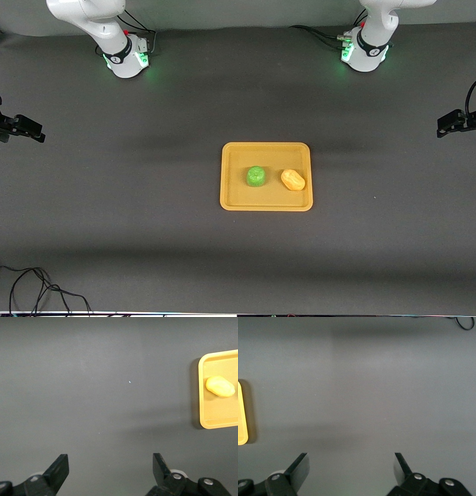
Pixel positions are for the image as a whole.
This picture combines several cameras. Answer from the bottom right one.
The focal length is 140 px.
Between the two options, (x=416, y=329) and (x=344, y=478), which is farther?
(x=344, y=478)

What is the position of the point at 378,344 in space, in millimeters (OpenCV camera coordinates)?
(76, -228, 526)

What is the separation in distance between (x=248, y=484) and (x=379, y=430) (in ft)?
1.687

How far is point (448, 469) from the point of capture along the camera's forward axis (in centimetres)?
61.2

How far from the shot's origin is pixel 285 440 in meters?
0.591

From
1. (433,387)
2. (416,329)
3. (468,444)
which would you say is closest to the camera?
(416,329)

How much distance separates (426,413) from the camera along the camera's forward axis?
0.571m

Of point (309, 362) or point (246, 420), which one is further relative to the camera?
point (246, 420)

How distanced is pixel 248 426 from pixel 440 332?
2.725ft

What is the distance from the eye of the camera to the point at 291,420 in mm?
577

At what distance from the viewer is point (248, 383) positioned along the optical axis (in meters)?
0.552

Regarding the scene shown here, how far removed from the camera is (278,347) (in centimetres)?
52.9

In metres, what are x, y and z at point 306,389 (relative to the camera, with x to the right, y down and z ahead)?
(-0.200, -0.066, 0.556)

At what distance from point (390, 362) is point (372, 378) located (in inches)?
3.52

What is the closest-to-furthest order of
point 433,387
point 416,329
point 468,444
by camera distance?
point 416,329 < point 433,387 < point 468,444

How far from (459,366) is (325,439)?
1.954 ft

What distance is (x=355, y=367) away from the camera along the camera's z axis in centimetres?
54.0

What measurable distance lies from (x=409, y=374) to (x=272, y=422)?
569mm

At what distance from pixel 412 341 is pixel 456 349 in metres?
0.168

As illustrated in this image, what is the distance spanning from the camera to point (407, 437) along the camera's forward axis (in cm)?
58.8

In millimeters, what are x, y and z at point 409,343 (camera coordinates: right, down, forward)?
(190, -234, 525)

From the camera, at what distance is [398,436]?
588 mm
